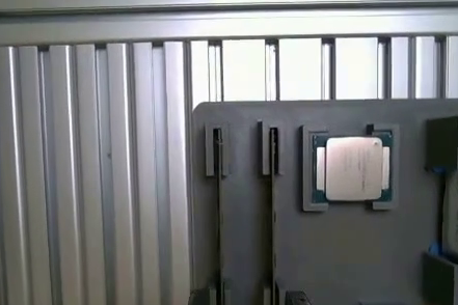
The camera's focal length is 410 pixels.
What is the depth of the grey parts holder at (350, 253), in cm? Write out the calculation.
Real size: about 17.4 cm
Edges: (193, 219), (438, 228)
Size in the image = sqrt((438 - 193)^2 + (228 - 219)^2) = 245 px
Depth = focal length * real size / size in the image = 410 * 17.4 / 245 = 29.1 cm
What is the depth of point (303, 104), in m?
0.28
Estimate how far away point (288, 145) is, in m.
0.28
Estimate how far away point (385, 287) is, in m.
0.29
